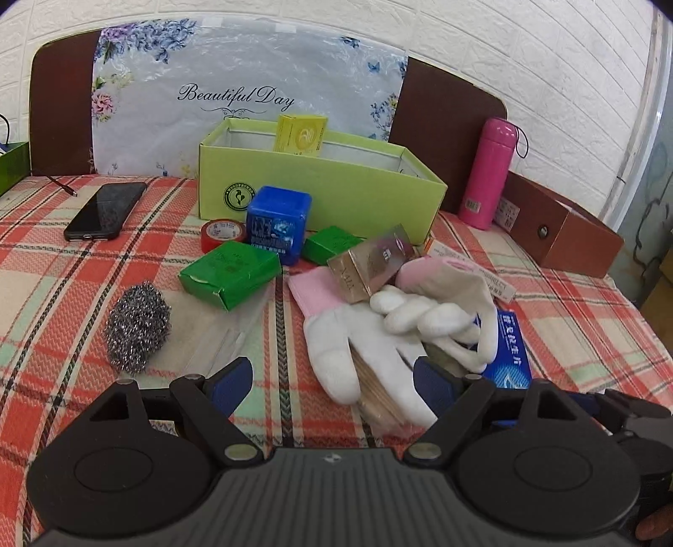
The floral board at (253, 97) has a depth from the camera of 38.3 cm.
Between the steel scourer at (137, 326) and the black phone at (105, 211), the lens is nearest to the steel scourer.
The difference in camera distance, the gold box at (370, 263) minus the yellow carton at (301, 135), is -8.2 cm.
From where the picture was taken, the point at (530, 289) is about 38.4 cm away.
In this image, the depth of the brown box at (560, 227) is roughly 40.3 cm.
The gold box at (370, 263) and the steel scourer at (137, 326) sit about 17.8 cm from each other.
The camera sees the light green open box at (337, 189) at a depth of 32.6 cm.
